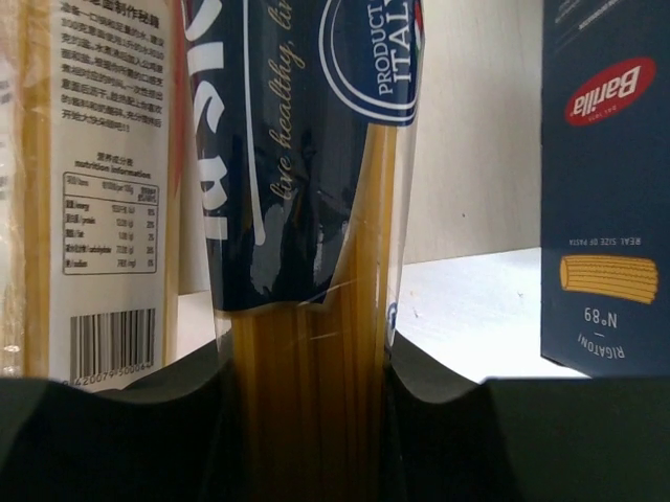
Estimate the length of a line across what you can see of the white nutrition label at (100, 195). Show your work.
Physical size ≈ 3.5 cm
Edges: (52, 195), (167, 195)
Apparent size = 167 - 52 = 115 px
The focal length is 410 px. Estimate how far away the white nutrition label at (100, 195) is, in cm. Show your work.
Depth = focal length * physical size / apparent size = 410 * 3.5 / 115 = 12.5 cm
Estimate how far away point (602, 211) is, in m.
0.140
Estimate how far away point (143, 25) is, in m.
0.137
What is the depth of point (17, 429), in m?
0.032
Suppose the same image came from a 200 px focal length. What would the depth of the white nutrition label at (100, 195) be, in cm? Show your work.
Depth = focal length * physical size / apparent size = 200 * 3.5 / 115 = 6.1 cm
